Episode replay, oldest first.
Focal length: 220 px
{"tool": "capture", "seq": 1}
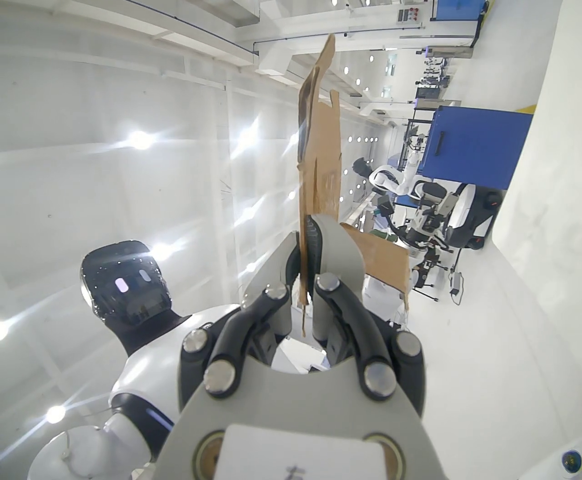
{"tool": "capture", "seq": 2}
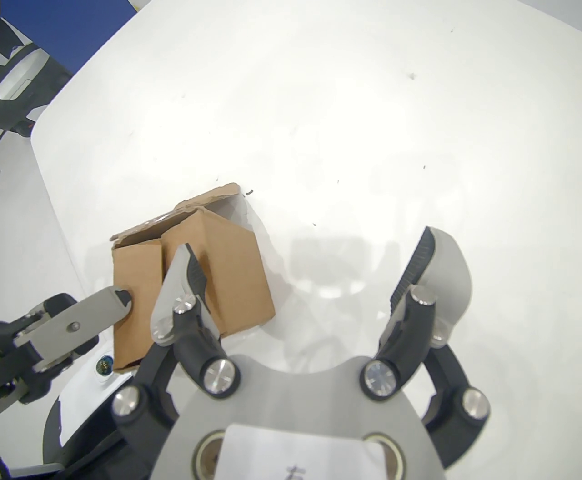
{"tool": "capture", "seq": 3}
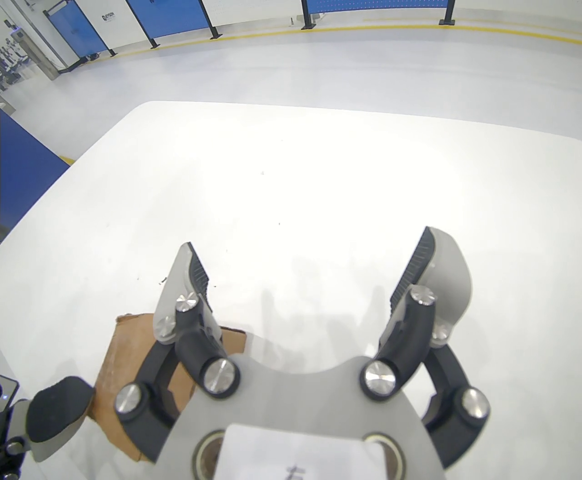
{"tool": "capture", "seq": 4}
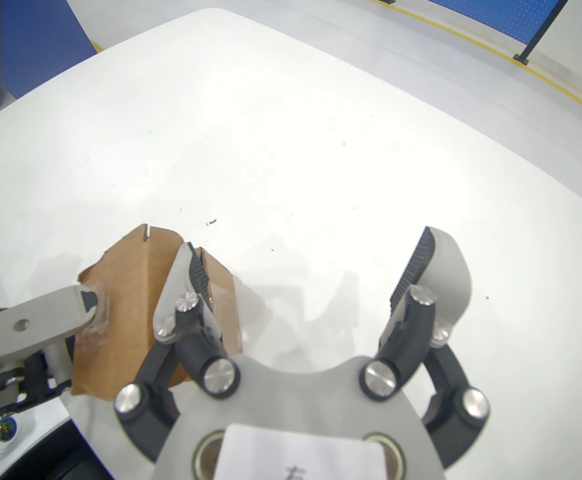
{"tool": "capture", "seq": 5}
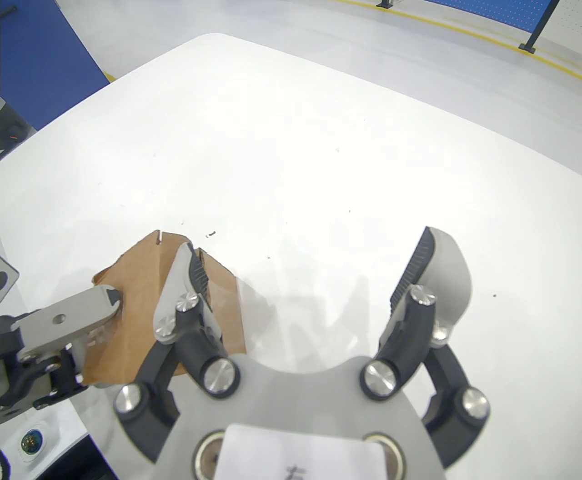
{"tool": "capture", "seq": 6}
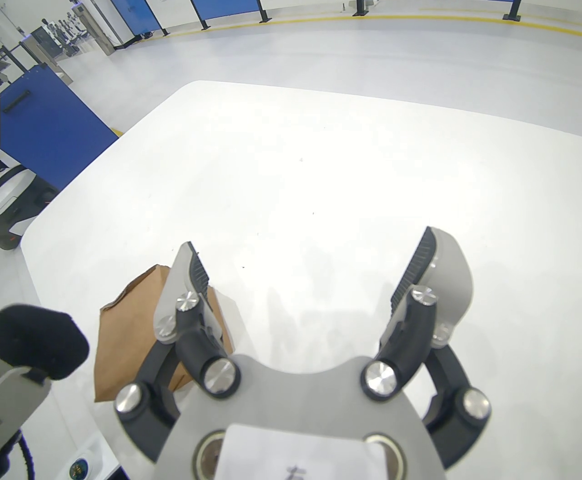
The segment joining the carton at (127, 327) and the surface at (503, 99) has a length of 1.9 m.
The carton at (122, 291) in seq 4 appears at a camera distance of 0.1 m.
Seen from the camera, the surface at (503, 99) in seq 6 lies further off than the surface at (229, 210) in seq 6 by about 0.9 m.
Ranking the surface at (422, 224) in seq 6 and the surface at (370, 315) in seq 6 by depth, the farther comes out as the surface at (422, 224) in seq 6.
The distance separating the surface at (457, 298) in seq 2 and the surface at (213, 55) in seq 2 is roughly 0.4 m.
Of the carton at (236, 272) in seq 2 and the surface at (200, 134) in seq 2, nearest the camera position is the carton at (236, 272) in seq 2.
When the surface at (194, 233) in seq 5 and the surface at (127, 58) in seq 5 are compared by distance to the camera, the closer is the surface at (194, 233) in seq 5.
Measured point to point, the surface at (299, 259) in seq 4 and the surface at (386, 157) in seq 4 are 0.2 m apart.
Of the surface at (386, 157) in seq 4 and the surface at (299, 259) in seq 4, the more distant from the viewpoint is the surface at (386, 157) in seq 4.
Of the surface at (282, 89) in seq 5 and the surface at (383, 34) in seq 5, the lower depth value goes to the surface at (282, 89) in seq 5.
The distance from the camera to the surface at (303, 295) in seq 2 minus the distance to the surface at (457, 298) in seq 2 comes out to 0.1 m.
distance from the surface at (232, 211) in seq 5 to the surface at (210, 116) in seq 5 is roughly 0.2 m
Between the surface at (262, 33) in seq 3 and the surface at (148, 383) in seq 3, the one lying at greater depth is the surface at (262, 33) in seq 3.
